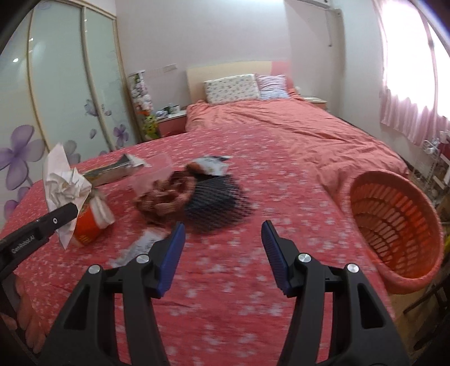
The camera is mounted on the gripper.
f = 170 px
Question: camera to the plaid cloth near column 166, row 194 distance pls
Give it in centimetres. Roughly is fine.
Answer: Approximately 21 centimetres.

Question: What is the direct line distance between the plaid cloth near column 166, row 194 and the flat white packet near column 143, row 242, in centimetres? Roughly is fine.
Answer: That's roughly 7 centimetres.

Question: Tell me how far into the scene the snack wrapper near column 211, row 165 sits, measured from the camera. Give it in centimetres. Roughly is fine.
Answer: I'd estimate 29 centimetres.

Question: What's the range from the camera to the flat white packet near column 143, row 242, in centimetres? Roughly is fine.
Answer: The camera is 18 centimetres from the flat white packet near column 143, row 242.

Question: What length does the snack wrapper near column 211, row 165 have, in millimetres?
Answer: I'd guess 71 millimetres.

